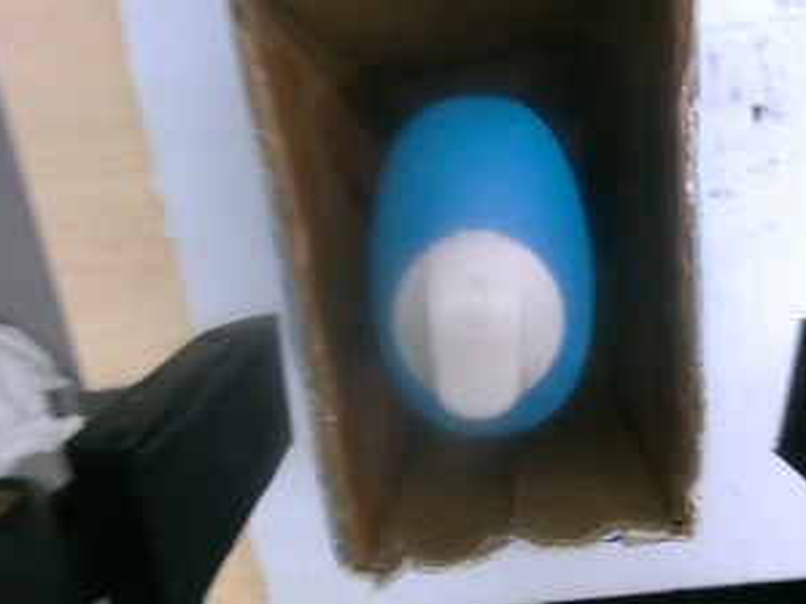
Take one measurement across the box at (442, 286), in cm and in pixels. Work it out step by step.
Actual span ≈ 9.8 cm
Opposite edges: (291, 290), (695, 280)
Span in the image = √((695 - 291)² + (290 - 280)²) = 404 px
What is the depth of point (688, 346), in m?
0.14
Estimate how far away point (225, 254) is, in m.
0.31
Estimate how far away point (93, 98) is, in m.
0.31
